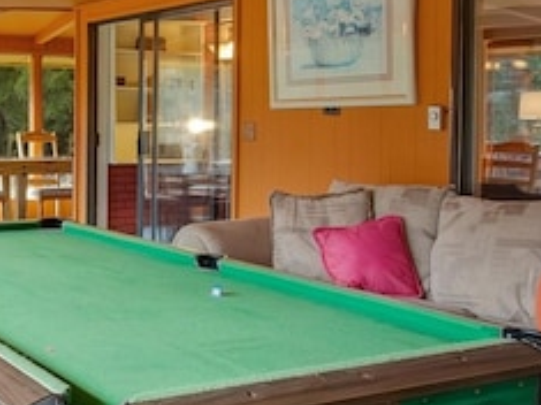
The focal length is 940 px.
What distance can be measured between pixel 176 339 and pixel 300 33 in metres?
3.53

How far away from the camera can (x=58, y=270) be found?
10.1 feet

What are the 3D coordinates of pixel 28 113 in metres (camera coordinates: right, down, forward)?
(-2.87, -1.06, 10.97)

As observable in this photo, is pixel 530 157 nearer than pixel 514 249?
No

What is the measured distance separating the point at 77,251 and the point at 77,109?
14.3ft

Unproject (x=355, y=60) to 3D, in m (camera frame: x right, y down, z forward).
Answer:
(0.43, -0.75, 5.13)

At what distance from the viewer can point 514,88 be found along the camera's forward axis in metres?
4.51

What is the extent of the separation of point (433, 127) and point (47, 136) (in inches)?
248

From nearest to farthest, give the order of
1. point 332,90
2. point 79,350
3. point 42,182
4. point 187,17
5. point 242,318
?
point 79,350, point 242,318, point 332,90, point 187,17, point 42,182

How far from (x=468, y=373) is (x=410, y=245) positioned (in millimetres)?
2384

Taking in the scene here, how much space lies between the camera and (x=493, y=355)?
2.02 m

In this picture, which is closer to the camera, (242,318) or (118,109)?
(242,318)

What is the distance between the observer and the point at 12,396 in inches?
62.9

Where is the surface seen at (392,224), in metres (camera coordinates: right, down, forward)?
(0.52, 0.10, 4.31)

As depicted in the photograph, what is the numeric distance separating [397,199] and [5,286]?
2199 mm

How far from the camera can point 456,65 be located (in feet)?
15.3

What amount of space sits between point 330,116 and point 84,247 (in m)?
2.10

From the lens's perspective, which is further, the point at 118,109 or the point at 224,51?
the point at 118,109

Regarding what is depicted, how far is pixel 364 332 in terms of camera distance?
7.61 ft

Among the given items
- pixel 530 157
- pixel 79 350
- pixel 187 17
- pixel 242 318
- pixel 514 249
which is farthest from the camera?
pixel 187 17

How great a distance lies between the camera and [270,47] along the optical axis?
5.65 m

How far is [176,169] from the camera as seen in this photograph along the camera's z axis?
688cm

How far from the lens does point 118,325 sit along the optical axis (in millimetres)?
2273
